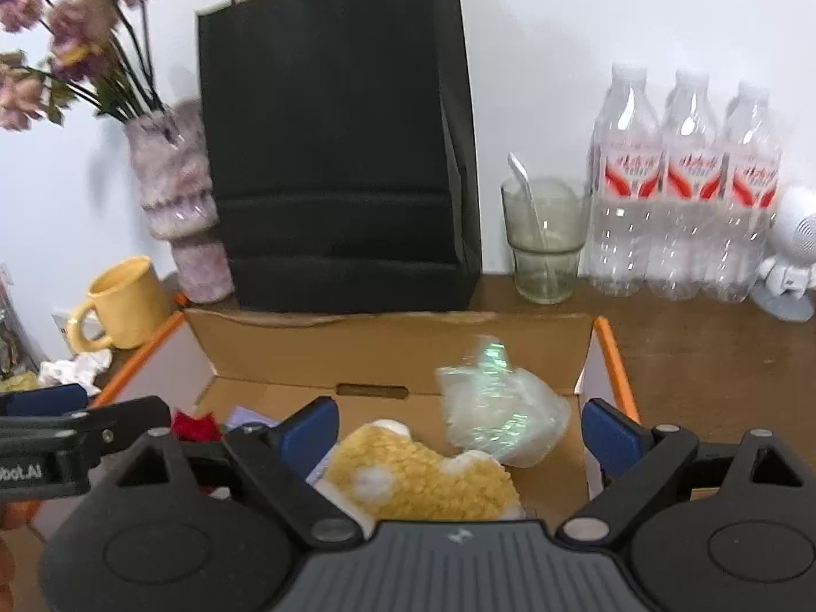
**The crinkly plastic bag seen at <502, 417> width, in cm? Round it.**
about 8 centimetres

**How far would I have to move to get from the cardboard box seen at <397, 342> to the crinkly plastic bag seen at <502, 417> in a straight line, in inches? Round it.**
about 4 inches

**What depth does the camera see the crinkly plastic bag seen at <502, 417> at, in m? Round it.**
about 0.23 metres

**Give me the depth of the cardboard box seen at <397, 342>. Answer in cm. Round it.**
about 29 centimetres

